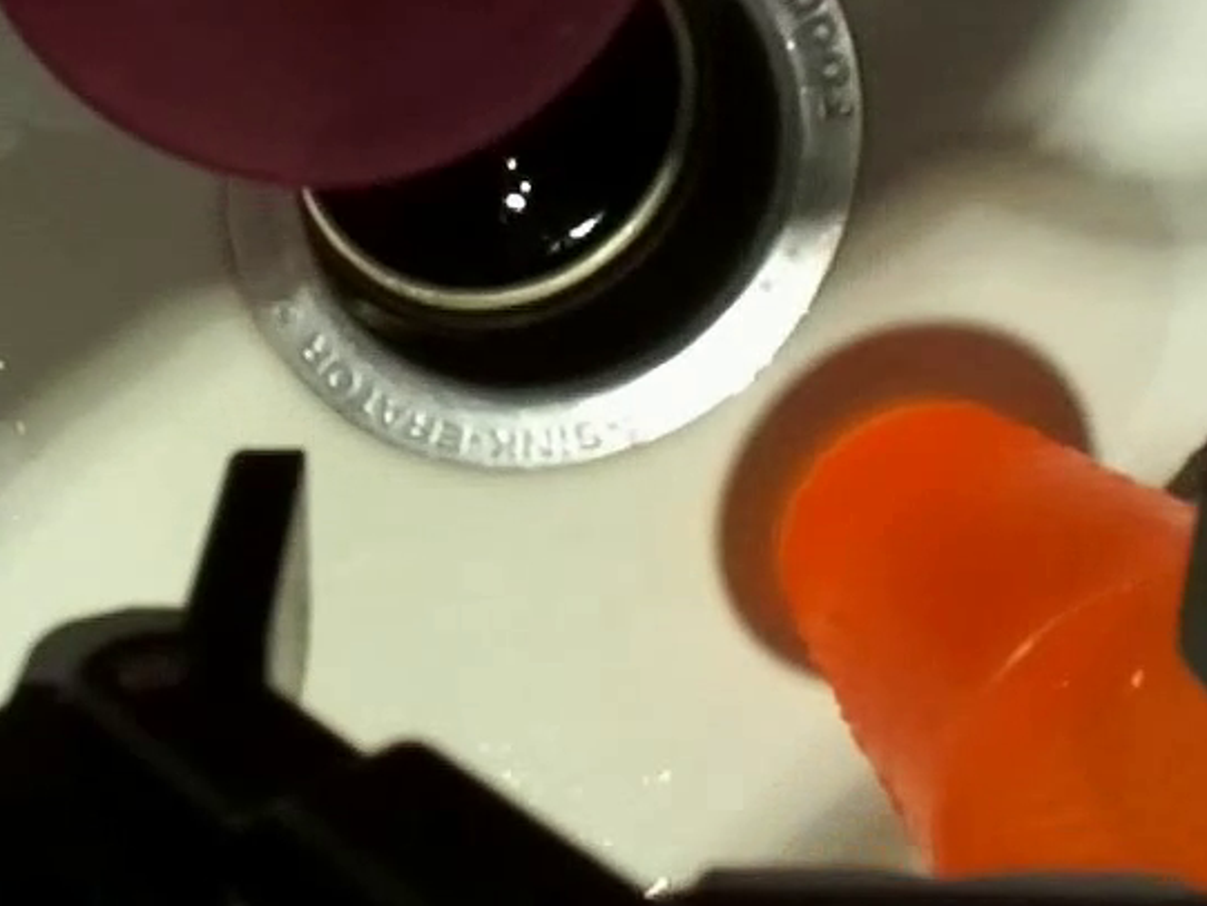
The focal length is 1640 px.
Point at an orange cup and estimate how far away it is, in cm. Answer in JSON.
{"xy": [982, 558], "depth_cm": 24.9}
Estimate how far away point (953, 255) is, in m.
0.298
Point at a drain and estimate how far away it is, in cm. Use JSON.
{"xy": [525, 302], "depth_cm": 28.4}
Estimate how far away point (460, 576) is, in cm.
29.9
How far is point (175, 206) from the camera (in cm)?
26.2
